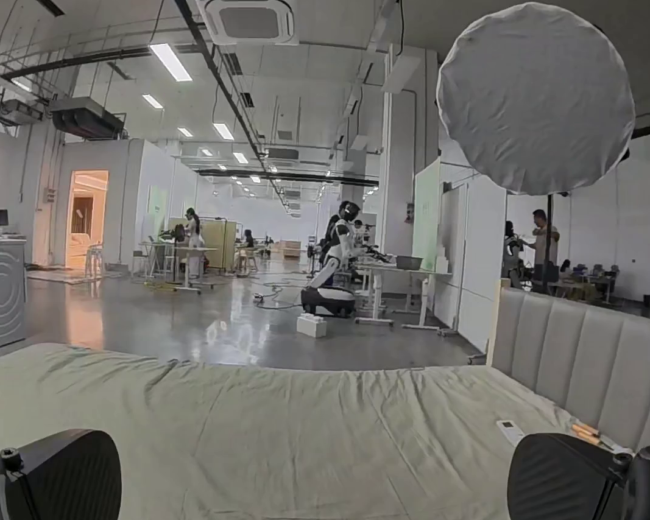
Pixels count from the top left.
Input: Work out whether the spot at pixel column 21, row 332 or the spot at pixel column 36, row 290 is the more distant one.
Output: spot at pixel column 36, row 290
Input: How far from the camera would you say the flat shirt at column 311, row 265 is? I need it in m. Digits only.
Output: Can't see any flat shirt.
